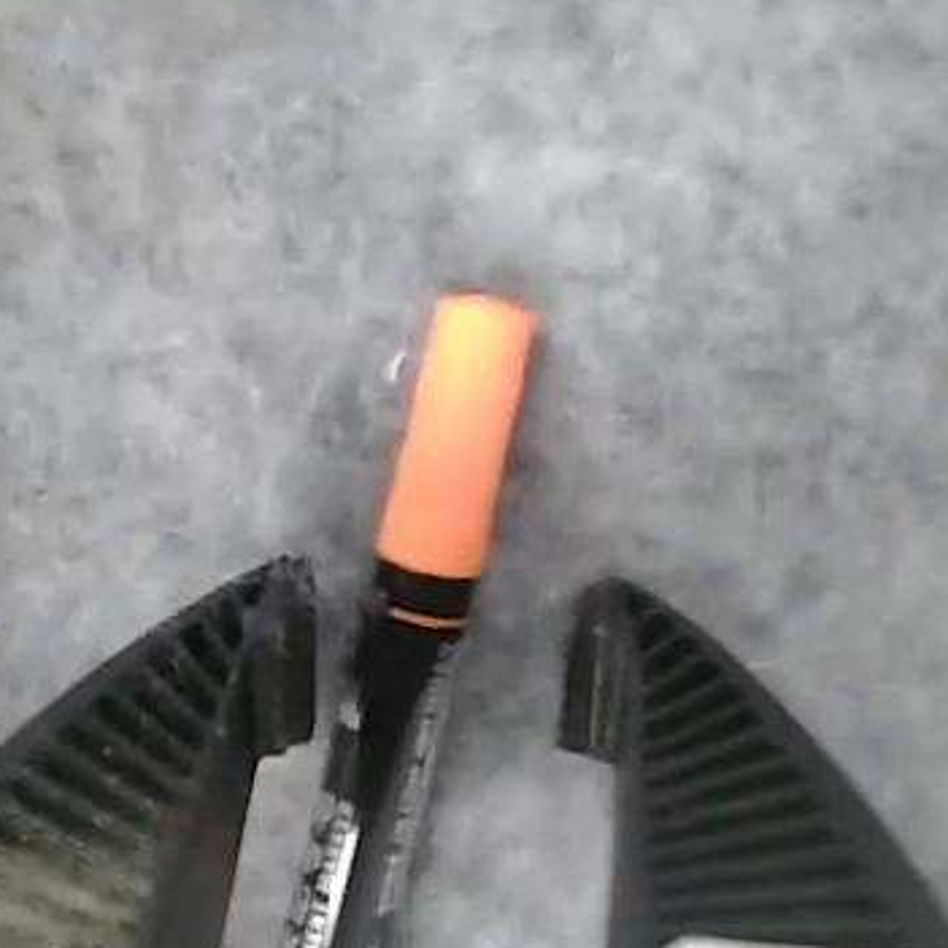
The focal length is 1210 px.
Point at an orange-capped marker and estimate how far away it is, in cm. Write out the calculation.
Location: (449, 441)
Edge pixels: (425, 572), (488, 296)
Size in pixels = √((488 - 425)² + (572 - 296)²) = 283 px
Real size ≈ 2.7 cm
Depth = focal length · real size / size in pixels = 1210 · 2.7 / 283 = 11.5 cm
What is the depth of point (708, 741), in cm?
9.9
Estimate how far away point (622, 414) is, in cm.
12.0
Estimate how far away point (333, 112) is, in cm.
11.9
